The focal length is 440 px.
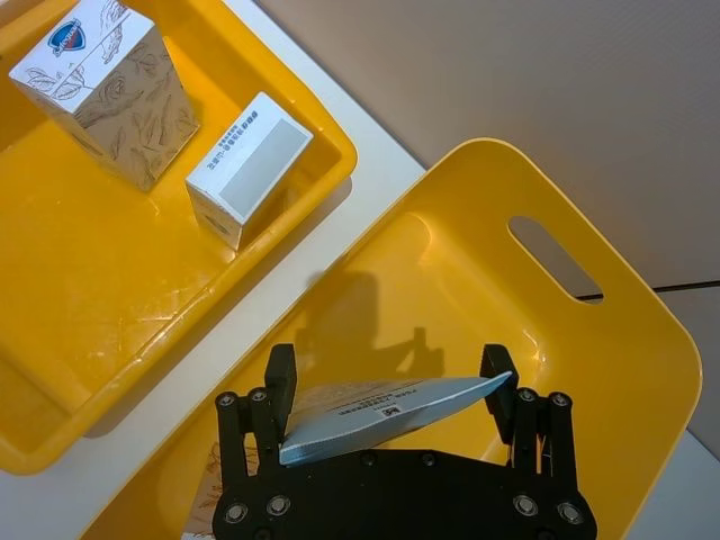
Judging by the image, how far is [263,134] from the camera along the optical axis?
0.219 meters

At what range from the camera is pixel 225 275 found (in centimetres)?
23.8

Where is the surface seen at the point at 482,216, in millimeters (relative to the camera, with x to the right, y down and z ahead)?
(82, -36, 301)

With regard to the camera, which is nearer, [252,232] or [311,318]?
[252,232]

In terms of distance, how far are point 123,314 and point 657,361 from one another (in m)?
0.338

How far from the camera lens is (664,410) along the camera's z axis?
250 mm

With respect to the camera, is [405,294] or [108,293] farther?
[405,294]

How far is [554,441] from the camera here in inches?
5.14

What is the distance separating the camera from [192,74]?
316 mm

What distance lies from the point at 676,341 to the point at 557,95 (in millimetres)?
160

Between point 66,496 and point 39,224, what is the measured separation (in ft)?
0.561

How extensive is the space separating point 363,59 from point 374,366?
0.722 feet

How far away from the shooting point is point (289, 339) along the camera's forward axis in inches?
12.28

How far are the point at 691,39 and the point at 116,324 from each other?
1.088 ft

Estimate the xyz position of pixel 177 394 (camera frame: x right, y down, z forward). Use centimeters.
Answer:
(-12.3, 8.3, 29.2)

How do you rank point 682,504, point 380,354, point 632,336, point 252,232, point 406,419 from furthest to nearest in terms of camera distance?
point 682,504
point 380,354
point 632,336
point 252,232
point 406,419

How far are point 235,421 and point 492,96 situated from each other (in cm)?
22.2

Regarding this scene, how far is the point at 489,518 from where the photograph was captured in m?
0.104

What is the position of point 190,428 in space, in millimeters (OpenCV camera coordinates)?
(-112, 103, 287)

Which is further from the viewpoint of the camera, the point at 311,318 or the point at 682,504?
the point at 682,504

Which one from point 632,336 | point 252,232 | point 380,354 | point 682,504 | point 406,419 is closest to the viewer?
point 406,419

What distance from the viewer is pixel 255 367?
0.302 m

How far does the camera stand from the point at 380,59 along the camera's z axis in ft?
0.976
